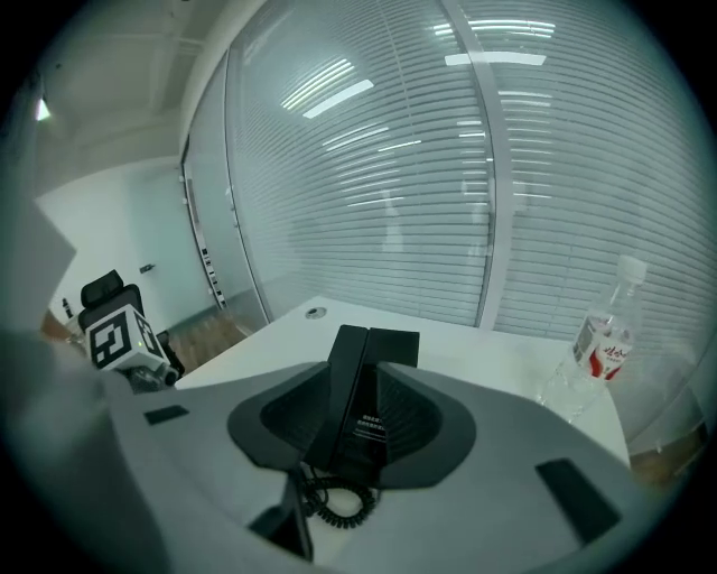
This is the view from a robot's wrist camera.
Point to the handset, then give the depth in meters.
(348, 387), 0.187 m
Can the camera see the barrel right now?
no
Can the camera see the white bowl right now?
no
